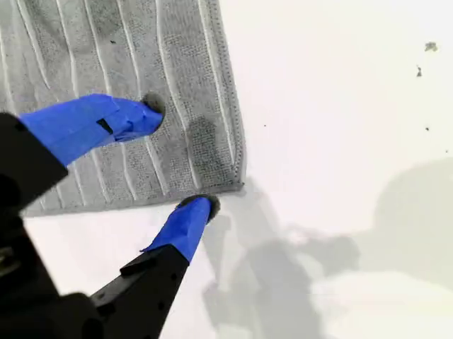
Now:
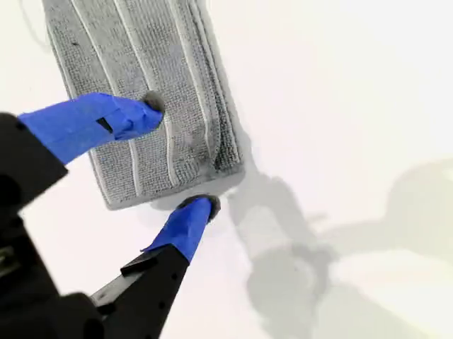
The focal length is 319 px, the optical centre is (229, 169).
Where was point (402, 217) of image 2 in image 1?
[248, 233]
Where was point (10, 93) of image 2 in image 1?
out of view
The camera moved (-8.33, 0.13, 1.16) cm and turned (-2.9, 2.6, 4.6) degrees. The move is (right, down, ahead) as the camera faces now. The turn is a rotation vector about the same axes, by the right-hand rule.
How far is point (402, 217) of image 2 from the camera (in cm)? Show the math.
Same point in image 1: (248, 233)
Lens distortion: small
With the camera's turn undone = (248, 233) rotated by (2.9, -2.6, -4.6) degrees = (238, 215)
Parallax in x = 238 - 402 = -164 px
Pixels from centre = 238 - 229 = 9 px
Depth = (focal length * move right - pixels from centre * move ahead) / parallax = (319 * (-8.33) - 9 * 1.16) / (-164) = (-2657.27 - 10.44) / (-164) = -2667.71 / (-164) = 16.3 cm
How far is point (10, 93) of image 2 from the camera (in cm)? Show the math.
Same point in image 1: out of view, so can't triangulate
Estimated depth ≈ 27.4 cm
